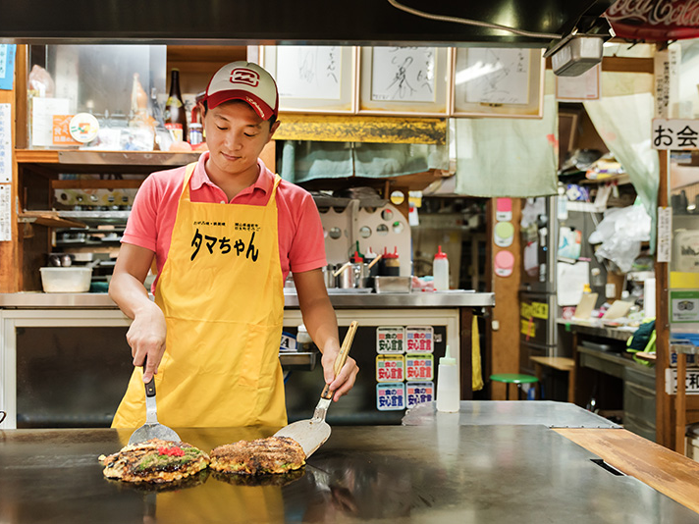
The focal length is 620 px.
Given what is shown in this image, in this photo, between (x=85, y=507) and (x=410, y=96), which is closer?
(x=85, y=507)

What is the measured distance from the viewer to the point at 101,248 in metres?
4.49

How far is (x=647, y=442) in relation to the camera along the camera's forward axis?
58.2 inches

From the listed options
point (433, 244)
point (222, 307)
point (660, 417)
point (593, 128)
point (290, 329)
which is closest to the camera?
point (222, 307)

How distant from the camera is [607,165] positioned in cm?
621

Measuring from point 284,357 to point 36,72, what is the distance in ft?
7.30

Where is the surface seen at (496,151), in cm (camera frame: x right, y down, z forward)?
(101, -76, 426)

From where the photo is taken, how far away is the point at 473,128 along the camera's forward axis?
4.30 metres

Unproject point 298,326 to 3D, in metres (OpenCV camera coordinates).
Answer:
(-0.25, 0.32, 3.14)

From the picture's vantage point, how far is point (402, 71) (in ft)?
12.2

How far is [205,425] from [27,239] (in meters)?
2.51

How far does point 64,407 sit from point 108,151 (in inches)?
53.8

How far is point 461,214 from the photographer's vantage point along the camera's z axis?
910 cm

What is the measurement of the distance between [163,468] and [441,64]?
3150 mm

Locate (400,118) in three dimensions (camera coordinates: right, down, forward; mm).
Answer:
(303, -861, 3717)

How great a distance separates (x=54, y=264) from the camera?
384 cm

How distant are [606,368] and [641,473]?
13.8ft

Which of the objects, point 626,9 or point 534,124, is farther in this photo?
point 534,124

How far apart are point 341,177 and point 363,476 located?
288cm

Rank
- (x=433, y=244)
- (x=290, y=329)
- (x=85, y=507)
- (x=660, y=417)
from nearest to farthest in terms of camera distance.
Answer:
(x=85, y=507), (x=290, y=329), (x=660, y=417), (x=433, y=244)

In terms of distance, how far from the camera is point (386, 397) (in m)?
3.17

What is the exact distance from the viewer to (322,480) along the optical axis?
115 cm

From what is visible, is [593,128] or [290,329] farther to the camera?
[593,128]
